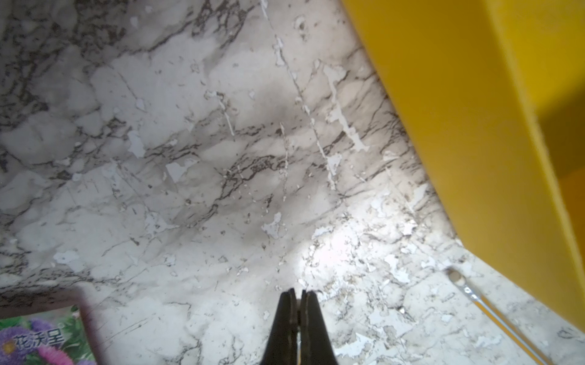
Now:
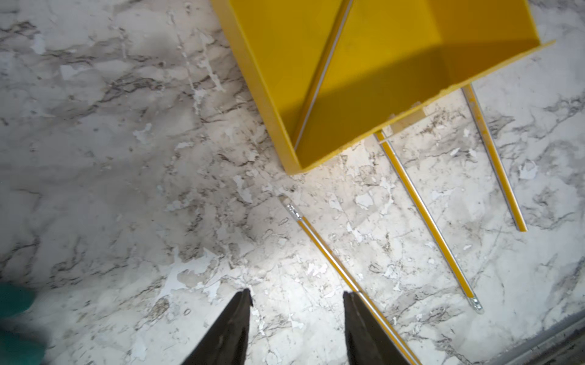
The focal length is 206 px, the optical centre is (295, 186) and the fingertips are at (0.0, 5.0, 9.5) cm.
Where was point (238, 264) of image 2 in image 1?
[395, 344]
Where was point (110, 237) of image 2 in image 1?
[262, 333]
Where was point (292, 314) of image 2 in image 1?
out of view
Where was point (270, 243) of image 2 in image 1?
[431, 321]
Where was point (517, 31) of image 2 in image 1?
out of view
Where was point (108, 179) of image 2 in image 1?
[247, 281]
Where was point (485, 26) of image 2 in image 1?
out of view
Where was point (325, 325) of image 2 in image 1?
out of view
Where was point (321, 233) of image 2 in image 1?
[497, 304]
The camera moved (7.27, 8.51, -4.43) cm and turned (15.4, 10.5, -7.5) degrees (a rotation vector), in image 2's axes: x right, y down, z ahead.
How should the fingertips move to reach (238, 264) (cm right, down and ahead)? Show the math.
In image 1: (395, 344)
Lens distortion: small
With the camera's turn undone = (395, 344) rotated by (-15.4, -10.5, 7.5) degrees = (345, 453)
Disparity in y = 453 − 264 = 189 px
Pixels from centre = 453 − 186 = 267 px
Depth = (focal length × move down − pixels from centre × move ahead) / disparity = (206 × 8.51 − 267 × (-4.43)) / 189 = (1753.06 − (-1182.81)) / 189 = 2935.87 / 189 = 15.5 cm
Right of the camera ≈ -4.3 cm
Down from the camera ≈ 5.5 cm
From the fingertips = (right, down, depth) − fingertips = (-4.3, 5.5, 15.5) − (0.0, 5.0, 9.5) = (-4.3, 0.5, 6.0) cm
Between the fingers? no
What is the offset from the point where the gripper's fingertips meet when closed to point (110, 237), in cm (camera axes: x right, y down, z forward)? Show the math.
In image 1: (262, 333)
Lens distortion: small
With the camera's turn undone = (262, 333) rotated by (-15.4, -10.5, 7.5) degrees = (174, 444)
Disparity in y = 444 − 237 = 207 px
Pixels from centre = 444 − 186 = 258 px
Depth = (focal length × move down − pixels from centre × move ahead) / disparity = (206 × 8.51 − 258 × (-4.43)) / 207 = (1753.06 − (-1142.94)) / 207 = 2896 / 207 = 14.0 cm
Right of the camera ≈ -12.6 cm
Down from the camera ≈ 3.3 cm
From the fingertips = (right, down, depth) − fingertips = (-12.6, 3.3, 14.0) − (0.0, 5.0, 9.5) = (-12.6, -1.7, 4.5) cm
Between the fingers? no
